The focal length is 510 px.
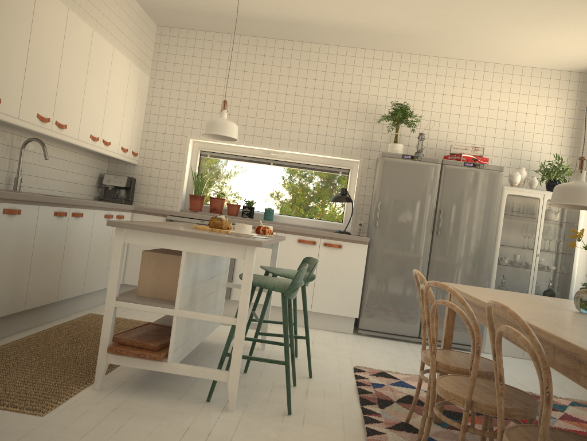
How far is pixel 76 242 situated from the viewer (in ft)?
12.8

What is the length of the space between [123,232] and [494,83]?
4.26 m

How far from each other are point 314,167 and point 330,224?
2.13ft

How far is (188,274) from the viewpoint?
2.70 metres

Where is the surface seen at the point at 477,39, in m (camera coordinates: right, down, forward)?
(1.71, -1.65, 4.74)

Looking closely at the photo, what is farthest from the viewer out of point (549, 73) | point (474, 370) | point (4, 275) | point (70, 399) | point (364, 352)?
point (549, 73)

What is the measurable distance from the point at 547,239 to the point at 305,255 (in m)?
2.27

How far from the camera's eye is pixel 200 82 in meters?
5.48

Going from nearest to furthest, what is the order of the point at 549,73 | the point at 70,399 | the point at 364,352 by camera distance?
the point at 70,399 → the point at 364,352 → the point at 549,73

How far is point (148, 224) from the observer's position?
2711 mm

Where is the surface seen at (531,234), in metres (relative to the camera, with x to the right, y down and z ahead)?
(2.24, 0.17, 4.78)

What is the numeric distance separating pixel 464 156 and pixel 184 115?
2.92 meters

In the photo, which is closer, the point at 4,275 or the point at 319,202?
the point at 4,275

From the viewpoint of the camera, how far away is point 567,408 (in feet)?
10.9

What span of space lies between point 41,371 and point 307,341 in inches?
60.8

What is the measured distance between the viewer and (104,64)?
14.6ft

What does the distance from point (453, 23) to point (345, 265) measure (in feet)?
7.74

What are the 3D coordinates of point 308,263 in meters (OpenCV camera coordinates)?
(0.10, 0.33, 3.60)

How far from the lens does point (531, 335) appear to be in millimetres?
1350

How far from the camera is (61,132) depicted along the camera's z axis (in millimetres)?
3905

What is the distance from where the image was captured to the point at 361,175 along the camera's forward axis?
535 cm

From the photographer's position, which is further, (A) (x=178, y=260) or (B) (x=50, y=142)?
(B) (x=50, y=142)

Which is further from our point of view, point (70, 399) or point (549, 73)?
point (549, 73)
